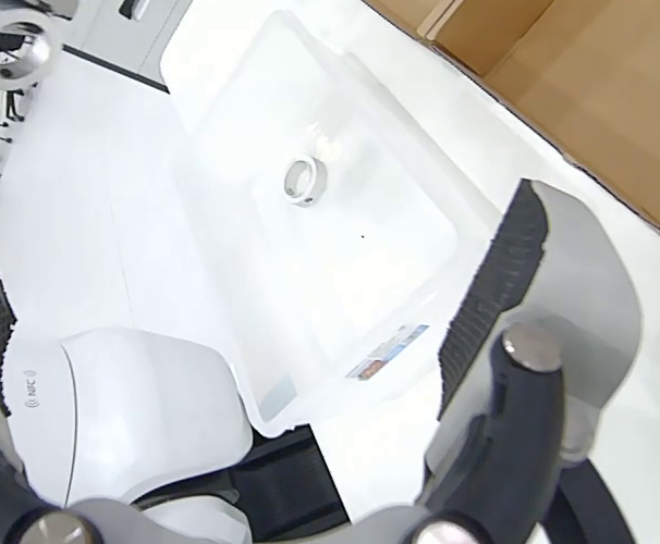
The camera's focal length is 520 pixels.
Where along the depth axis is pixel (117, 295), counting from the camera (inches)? approximately 101.1in
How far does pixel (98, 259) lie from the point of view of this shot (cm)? approximately 284.3cm
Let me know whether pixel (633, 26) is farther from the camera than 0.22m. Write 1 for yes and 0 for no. 1
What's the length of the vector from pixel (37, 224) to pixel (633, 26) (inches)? approximately 163.6in
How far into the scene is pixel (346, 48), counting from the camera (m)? approximately 0.508m
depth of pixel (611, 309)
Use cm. approximately 8.3cm
